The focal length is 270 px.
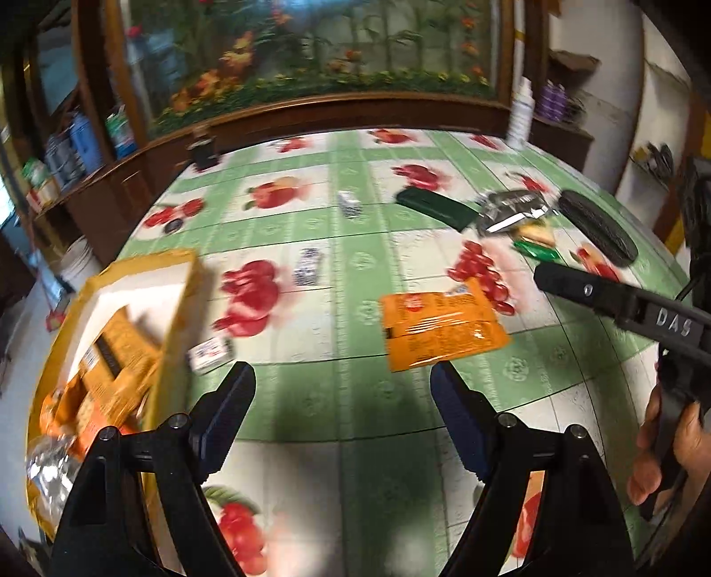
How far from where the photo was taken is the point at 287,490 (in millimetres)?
132

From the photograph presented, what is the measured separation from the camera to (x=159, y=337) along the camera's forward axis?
209 millimetres

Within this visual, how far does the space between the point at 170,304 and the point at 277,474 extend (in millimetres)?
188

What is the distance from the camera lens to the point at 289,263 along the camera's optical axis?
25.9cm

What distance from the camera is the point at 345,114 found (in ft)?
3.317

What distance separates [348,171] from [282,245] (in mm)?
179

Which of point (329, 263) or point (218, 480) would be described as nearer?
point (218, 480)

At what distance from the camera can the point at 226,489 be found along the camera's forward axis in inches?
5.14

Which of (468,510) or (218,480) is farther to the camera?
(218,480)

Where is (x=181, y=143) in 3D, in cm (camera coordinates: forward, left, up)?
(97.5, 74.7, 68.5)

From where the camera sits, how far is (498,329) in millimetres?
189

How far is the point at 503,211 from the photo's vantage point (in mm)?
248

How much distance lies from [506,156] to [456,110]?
827 mm

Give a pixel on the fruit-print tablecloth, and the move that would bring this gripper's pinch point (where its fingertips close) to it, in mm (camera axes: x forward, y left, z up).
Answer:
(355,391), offset (44, -9, -32)

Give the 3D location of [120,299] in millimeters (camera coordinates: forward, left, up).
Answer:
(241, 256, -10)

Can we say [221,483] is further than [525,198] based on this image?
No

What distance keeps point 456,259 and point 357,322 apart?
0.117 metres

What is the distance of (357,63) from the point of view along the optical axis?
891 millimetres
